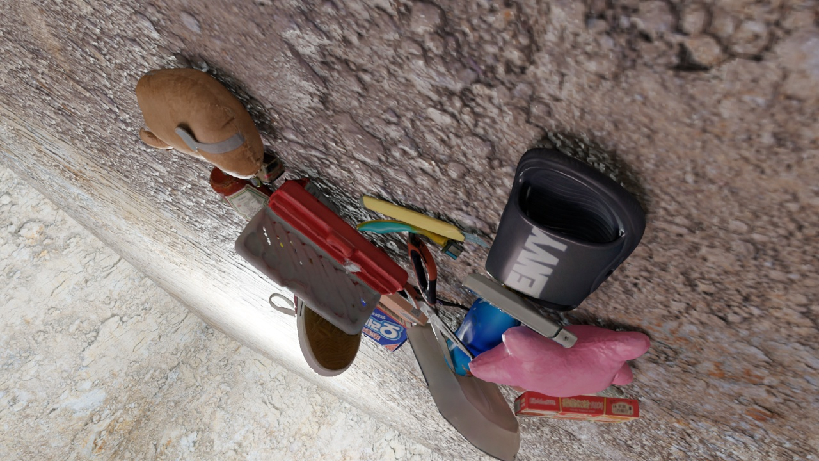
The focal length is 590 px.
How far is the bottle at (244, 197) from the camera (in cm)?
86.8
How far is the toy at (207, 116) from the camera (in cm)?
69.5
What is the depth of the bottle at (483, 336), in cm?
74.2
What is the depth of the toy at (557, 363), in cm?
68.4
